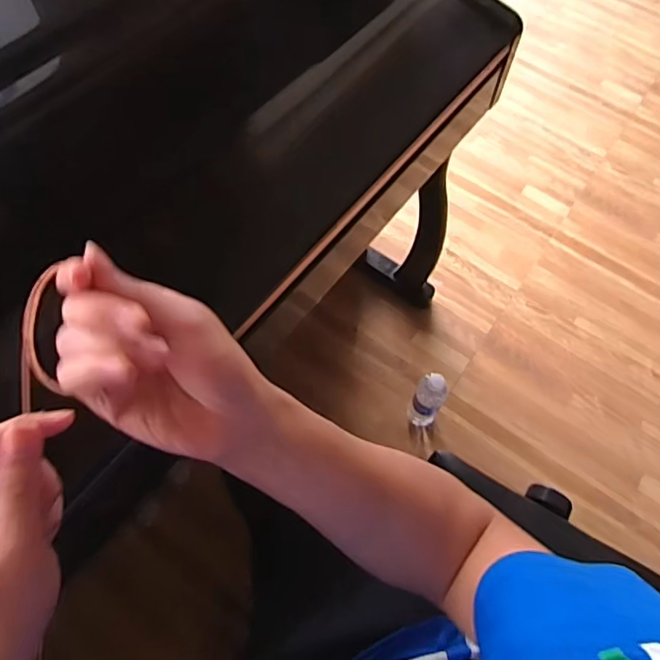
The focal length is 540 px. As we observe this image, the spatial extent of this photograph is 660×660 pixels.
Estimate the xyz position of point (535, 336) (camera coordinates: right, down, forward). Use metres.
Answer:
(0.531, 0.015, 1.354)

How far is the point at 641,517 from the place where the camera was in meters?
1.146

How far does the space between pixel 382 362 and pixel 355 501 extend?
3.043 ft

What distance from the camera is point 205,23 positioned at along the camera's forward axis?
1.766 feet

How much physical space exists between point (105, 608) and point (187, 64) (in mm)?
1052

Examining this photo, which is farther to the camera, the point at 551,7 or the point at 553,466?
the point at 551,7

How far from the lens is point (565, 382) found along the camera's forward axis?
128.7 cm

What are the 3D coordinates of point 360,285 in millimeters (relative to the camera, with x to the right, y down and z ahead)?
(80, -117, 1371)

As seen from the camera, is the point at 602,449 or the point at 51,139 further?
the point at 602,449

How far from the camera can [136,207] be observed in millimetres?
568

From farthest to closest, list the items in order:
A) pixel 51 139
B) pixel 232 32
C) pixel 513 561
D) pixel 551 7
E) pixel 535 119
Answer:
pixel 551 7, pixel 535 119, pixel 232 32, pixel 51 139, pixel 513 561

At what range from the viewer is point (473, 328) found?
4.426 feet

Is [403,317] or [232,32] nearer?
[232,32]

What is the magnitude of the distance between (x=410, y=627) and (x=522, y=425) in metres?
0.822

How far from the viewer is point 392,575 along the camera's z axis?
16.22 inches

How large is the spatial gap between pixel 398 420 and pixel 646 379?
63.7 cm

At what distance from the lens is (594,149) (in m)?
1.644

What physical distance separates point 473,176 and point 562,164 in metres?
0.307

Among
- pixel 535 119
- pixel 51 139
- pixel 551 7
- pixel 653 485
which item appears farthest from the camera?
pixel 551 7

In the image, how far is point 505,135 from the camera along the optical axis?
5.481ft

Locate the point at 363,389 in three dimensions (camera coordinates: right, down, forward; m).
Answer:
(0.080, 0.137, 1.273)

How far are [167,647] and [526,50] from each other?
2033mm

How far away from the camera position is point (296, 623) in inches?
20.72
